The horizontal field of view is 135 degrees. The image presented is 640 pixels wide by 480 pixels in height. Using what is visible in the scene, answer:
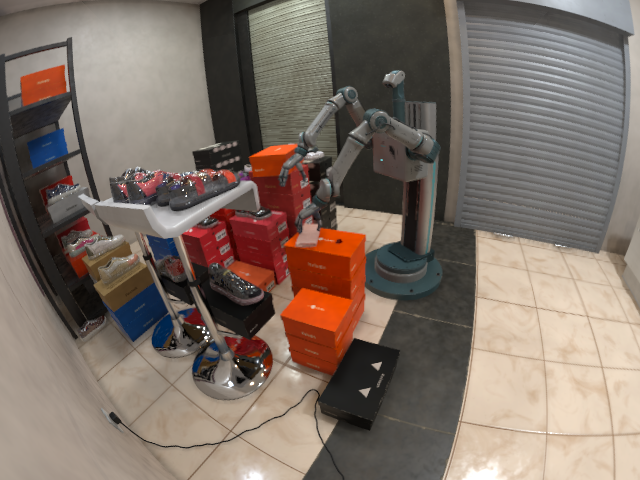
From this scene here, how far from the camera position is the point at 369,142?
1376 mm

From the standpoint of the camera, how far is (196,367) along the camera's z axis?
110.0 cm

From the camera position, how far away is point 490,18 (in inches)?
49.54

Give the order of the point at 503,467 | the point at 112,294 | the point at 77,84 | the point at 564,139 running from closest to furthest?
the point at 503,467 < the point at 112,294 < the point at 564,139 < the point at 77,84

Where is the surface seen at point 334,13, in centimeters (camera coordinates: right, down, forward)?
(12.7, -198.5, 179.1)

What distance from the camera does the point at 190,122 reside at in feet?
9.213

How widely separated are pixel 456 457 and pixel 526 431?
1.054 ft

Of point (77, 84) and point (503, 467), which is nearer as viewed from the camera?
point (503, 467)

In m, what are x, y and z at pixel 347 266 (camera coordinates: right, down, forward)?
(0.110, 0.106, 1.079)

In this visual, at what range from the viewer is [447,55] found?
62.65 inches

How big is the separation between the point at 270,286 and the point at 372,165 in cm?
144.0

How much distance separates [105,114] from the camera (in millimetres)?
1857

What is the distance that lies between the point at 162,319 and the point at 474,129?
2.569 m

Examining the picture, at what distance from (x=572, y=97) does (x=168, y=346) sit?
10.403 feet

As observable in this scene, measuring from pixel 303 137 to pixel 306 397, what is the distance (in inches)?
45.28

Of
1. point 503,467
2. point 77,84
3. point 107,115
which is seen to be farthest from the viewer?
point 107,115

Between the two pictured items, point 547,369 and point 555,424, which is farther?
point 547,369

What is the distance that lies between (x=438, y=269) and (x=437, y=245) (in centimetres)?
39.3

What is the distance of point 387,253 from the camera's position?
1.637 metres

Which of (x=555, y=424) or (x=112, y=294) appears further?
(x=112, y=294)

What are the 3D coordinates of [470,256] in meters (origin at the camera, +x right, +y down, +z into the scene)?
(1.086, 0.119, 1.747)

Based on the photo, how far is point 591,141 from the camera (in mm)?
1243

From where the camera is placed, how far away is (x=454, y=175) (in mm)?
2053
